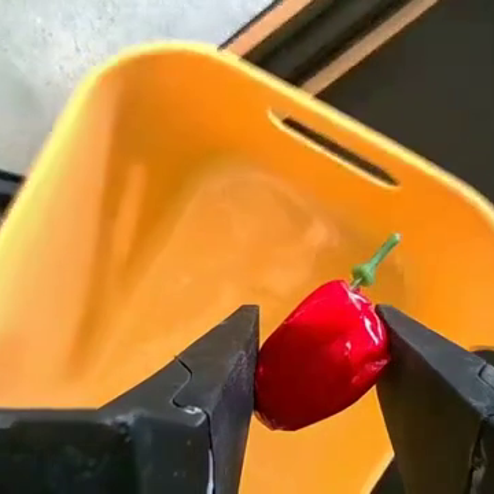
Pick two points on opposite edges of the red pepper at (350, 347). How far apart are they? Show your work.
Physical size ≈ 2.3 cm
Opposite edges: (303, 300), (379, 377)
Apparent size = √((379 - 303)² + (377 - 300)²) = 108 px
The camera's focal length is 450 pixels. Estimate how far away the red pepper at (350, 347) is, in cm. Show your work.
Depth = focal length × physical size / apparent size = 450 × 2.3 / 108 = 9.6 cm
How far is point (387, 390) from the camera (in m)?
0.092
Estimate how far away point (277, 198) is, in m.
0.202
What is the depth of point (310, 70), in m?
0.207
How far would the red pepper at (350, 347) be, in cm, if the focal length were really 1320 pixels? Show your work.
Depth = focal length × physical size / apparent size = 1320 × 2.3 / 108 = 28.1 cm
